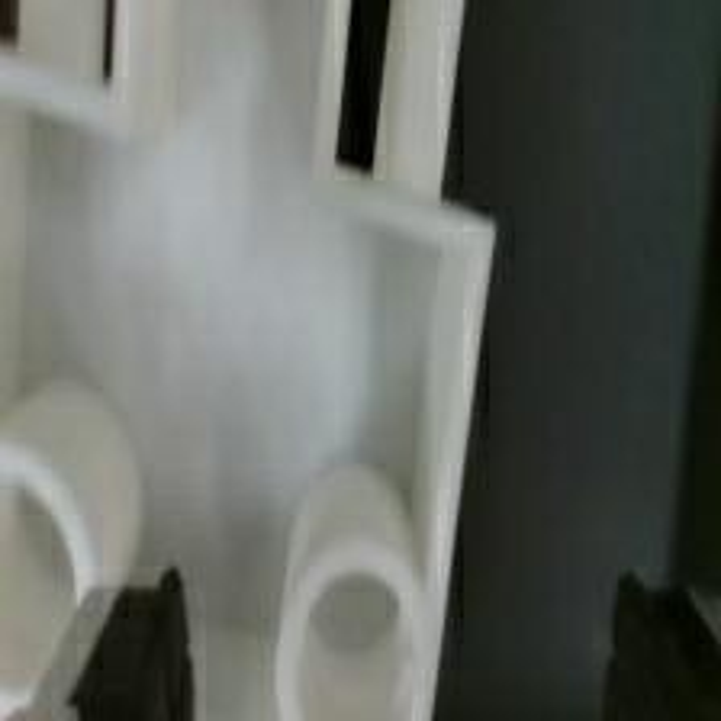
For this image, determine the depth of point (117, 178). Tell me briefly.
In this image, the depth of point (117, 178) is roughly 0.116 m.
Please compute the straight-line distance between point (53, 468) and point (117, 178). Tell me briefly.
The 3D distance between point (53, 468) and point (117, 178) comes to 0.040 m.
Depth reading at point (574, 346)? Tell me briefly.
In camera coordinates, point (574, 346) has a depth of 0.131 m.
